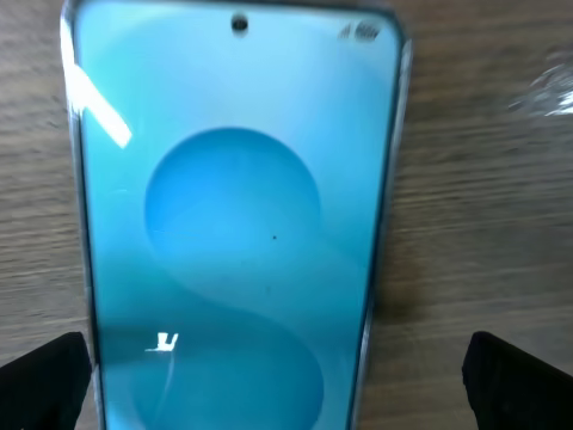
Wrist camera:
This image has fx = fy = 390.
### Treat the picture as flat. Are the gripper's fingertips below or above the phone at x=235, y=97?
below

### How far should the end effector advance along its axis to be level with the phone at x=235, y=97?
~1.7 centimetres

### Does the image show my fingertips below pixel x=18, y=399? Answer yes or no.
no

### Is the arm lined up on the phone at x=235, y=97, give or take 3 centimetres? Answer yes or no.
no

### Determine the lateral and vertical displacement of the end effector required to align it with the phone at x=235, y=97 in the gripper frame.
left 0.9 centimetres; up 5.8 centimetres

